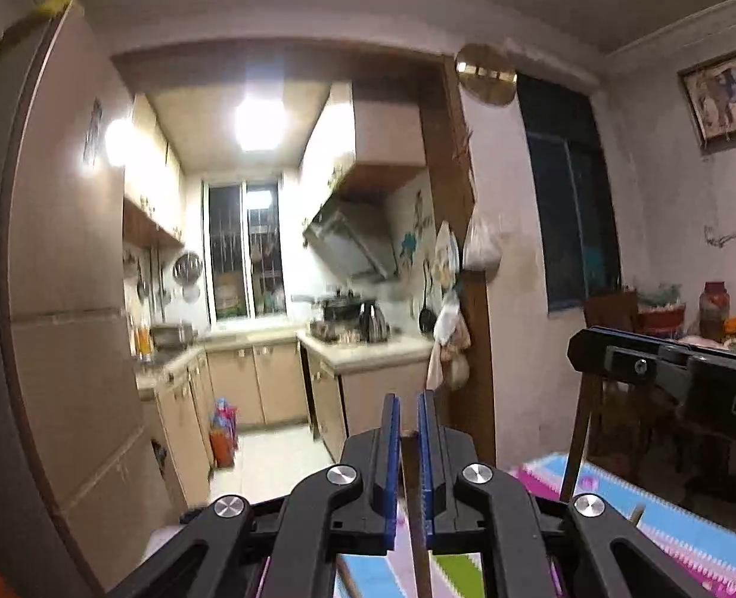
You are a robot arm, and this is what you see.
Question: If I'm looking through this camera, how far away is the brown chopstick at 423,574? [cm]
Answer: 14 cm

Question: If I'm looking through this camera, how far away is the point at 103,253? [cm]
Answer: 83 cm

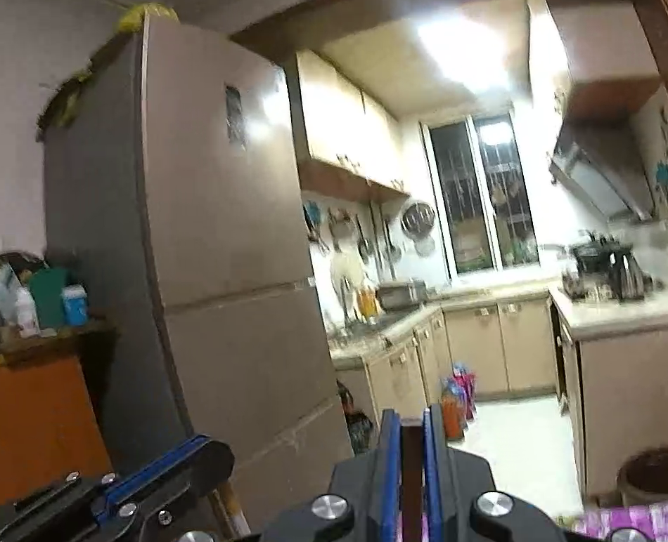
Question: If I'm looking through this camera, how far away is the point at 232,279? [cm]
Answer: 100 cm

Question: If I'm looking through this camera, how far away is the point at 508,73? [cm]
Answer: 268 cm

